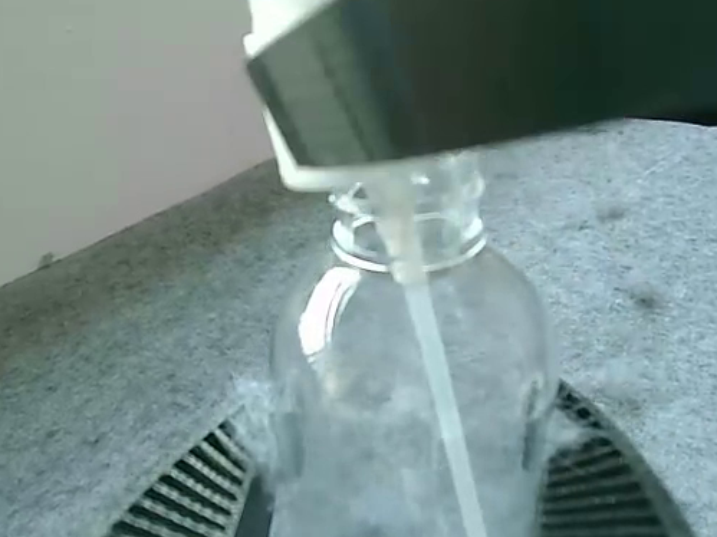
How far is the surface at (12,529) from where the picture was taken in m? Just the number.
0.266
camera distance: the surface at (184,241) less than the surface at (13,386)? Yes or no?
No
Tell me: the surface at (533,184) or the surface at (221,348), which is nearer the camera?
surface at (221,348)
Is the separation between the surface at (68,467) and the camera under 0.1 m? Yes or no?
No
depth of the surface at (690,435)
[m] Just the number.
0.280
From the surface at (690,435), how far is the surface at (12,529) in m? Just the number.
0.290
